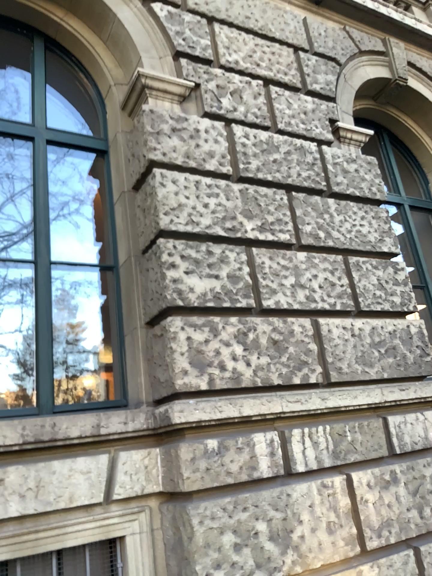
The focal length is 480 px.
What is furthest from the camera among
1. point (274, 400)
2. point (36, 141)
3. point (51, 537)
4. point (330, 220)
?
point (330, 220)

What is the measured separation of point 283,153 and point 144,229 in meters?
1.43

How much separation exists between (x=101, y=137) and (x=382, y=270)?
2.55 m

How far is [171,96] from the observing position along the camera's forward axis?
3494mm

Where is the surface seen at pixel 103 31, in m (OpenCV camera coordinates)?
(-0.86, -1.93, 3.73)

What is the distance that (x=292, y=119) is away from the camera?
4.00m

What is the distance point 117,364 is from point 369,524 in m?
1.88

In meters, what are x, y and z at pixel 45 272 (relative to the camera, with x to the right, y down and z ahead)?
(-1.11, -0.06, 3.16)

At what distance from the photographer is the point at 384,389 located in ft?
11.2

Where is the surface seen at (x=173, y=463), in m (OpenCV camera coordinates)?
(-0.23, 0.99, 2.63)

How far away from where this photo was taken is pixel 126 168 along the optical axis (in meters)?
3.45

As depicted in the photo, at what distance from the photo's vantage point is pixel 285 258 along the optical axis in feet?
11.3

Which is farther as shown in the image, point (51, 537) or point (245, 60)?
point (245, 60)

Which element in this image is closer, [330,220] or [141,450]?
[141,450]

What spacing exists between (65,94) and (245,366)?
2.79 metres

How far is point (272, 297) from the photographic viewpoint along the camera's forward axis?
10.6 feet

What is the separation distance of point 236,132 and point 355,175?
3.71ft

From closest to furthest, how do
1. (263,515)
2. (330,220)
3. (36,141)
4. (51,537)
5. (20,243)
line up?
(51,537) → (263,515) → (20,243) → (36,141) → (330,220)

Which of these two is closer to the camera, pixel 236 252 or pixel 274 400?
pixel 274 400

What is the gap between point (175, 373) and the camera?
276cm

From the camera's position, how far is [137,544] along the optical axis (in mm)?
2639

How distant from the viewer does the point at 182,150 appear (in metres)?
3.33

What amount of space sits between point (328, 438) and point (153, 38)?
3.13 meters
